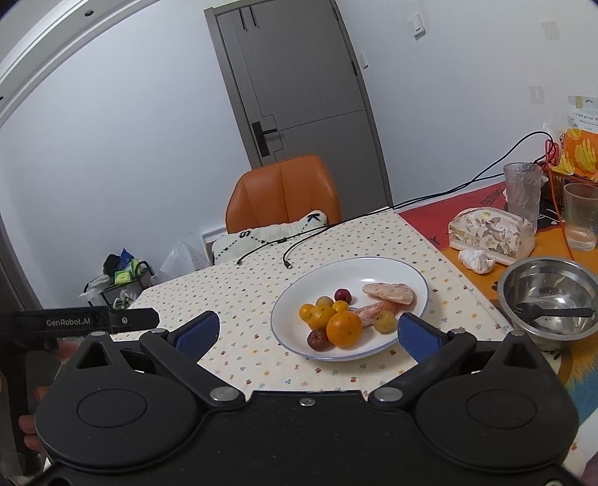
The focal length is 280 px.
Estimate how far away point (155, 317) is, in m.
0.20
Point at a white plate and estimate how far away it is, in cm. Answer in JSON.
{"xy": [351, 274], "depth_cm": 42.3}
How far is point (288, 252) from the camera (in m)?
0.63
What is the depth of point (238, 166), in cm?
174.3
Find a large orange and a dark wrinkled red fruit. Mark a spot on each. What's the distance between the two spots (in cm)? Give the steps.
Large orange: at (343, 329), depth ≈ 30.2 cm
Dark wrinkled red fruit: at (318, 341), depth ≈ 31.2 cm
Gap in the image plane ≈ 3.3 cm
Depth gap = 31.2 - 30.2 = 1.0 cm
Straight-line distance = sqrt(gap in the image plane^2 + depth gap^2) = sqrt(3.3^2 + 1.0^2) = 3.4 cm
